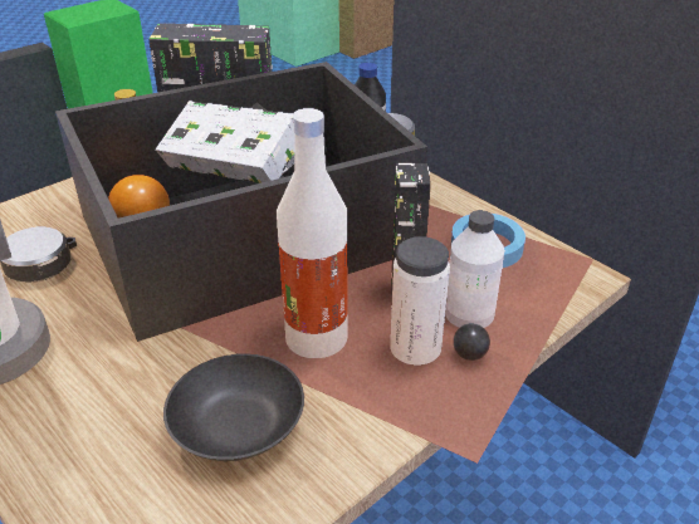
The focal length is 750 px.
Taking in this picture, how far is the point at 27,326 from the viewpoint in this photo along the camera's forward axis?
2.954ft

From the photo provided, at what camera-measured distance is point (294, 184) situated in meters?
0.783

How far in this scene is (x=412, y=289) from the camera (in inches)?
32.09

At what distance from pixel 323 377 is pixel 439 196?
42.6 cm

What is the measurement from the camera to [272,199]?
0.900 m

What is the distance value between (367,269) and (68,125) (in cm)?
43.3

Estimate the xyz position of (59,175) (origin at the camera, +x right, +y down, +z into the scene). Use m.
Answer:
(-0.884, -0.266, 2.373)

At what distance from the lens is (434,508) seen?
1.479 m

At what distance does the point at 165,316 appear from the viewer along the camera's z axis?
92.5 centimetres

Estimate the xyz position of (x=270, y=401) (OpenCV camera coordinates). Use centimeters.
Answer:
(-8.7, 15.5, 84.3)

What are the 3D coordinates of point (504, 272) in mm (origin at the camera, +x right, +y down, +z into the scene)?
(217, 14, 1032)

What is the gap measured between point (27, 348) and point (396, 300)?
42.0cm

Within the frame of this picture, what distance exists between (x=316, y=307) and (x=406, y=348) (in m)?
0.117

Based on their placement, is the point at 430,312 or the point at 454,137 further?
the point at 454,137

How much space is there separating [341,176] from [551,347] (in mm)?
339

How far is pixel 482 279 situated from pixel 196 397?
35.4 centimetres

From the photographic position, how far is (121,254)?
0.849 meters

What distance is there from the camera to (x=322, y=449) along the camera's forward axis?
79.7 cm

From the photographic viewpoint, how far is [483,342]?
0.871 meters
